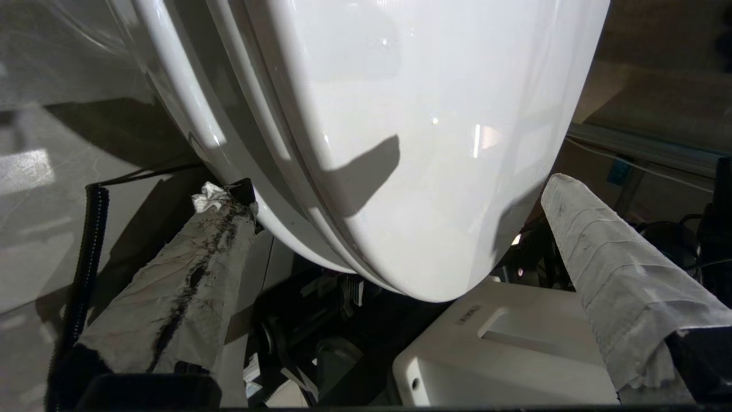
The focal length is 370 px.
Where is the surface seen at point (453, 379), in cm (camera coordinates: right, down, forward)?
(7.7, 15.3, 33.4)

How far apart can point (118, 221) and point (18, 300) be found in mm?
195

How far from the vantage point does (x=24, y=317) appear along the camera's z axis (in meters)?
0.555

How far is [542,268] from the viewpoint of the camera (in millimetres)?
570

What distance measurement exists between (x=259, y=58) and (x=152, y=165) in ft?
1.767

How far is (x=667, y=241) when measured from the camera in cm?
50.6

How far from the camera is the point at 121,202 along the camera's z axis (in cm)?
52.7

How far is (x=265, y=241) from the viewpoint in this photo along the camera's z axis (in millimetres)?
440

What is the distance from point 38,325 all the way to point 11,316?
1.51 inches

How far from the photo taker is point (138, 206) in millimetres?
540

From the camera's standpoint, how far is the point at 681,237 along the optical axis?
0.501 m

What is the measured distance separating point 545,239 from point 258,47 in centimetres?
56.5

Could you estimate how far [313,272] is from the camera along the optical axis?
0.533 metres

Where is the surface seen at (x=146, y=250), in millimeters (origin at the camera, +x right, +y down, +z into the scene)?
(-339, 61, 563)

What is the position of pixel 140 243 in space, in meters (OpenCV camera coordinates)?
(-0.345, 0.050, 0.559)

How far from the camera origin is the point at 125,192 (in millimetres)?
525

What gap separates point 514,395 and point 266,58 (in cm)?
30.6

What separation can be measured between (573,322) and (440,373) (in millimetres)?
144
